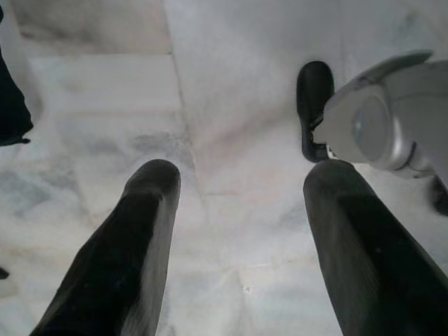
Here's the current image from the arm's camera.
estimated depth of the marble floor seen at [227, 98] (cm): 57
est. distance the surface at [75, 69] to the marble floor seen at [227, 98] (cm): 30
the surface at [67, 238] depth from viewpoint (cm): 67
